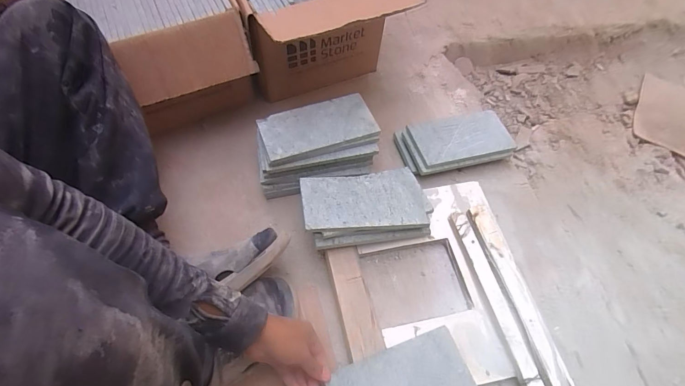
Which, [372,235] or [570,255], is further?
[570,255]

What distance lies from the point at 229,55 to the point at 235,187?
24.1cm

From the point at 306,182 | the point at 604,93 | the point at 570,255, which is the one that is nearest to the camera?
the point at 306,182

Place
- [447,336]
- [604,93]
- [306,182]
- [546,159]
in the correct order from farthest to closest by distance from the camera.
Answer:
[604,93], [546,159], [306,182], [447,336]

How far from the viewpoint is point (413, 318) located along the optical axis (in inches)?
22.41

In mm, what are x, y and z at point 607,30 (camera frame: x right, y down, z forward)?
(705, -434, 999)

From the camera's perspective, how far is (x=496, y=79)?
97.3 centimetres

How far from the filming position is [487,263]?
0.600m

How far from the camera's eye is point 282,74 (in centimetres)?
73.5

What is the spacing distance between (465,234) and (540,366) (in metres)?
0.212

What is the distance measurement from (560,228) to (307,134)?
0.506 meters

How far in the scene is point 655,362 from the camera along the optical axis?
0.610 meters

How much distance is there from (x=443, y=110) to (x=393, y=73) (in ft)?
0.507

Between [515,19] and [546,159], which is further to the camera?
[515,19]

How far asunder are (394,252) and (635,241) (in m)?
0.498

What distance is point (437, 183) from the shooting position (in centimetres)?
69.4

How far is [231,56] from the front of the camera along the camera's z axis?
61.4 cm

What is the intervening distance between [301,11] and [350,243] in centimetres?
39.5

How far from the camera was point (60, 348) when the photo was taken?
12.1 cm

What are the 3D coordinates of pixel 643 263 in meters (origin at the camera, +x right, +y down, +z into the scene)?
(0.569, 0.134, 0.714)

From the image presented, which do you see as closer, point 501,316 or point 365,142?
point 501,316

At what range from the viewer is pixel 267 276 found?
1.895 ft

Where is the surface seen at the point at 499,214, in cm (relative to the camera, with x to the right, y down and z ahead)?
(29.4, 4.0, 69.2)
